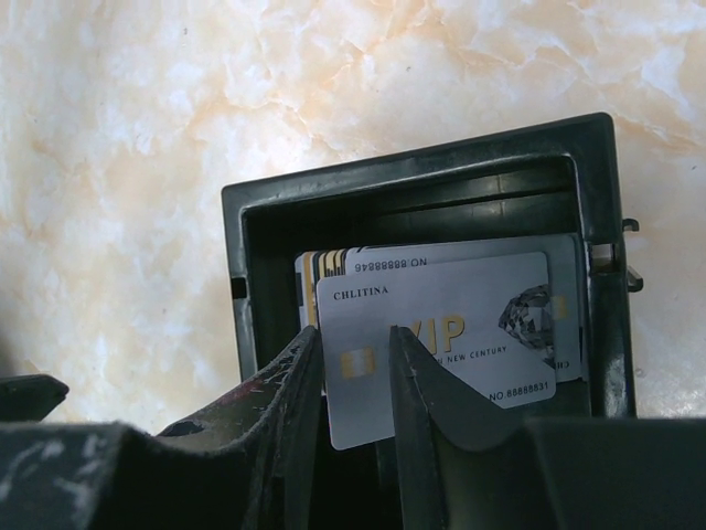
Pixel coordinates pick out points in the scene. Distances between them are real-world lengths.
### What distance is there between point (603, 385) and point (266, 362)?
Somewhere around 10.3 cm.

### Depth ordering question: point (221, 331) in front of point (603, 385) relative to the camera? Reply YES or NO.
NO.

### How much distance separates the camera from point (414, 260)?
15.2 cm, roughly.

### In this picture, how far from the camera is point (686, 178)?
16.7 cm.

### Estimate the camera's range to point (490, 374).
Maybe 15.7 cm.

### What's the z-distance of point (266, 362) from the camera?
It's 16.2 cm away.

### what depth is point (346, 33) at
Estimated at 22.4 cm.

